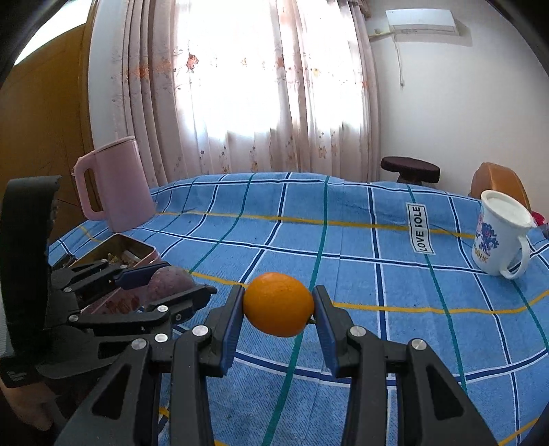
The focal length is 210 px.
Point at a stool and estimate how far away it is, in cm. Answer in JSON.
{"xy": [414, 171], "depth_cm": 149.3}
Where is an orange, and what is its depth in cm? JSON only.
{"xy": [279, 305], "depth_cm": 10.1}
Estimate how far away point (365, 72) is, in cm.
154.5
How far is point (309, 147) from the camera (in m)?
1.46
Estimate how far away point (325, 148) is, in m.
1.60
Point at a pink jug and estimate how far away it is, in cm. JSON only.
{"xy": [124, 194], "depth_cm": 38.7}
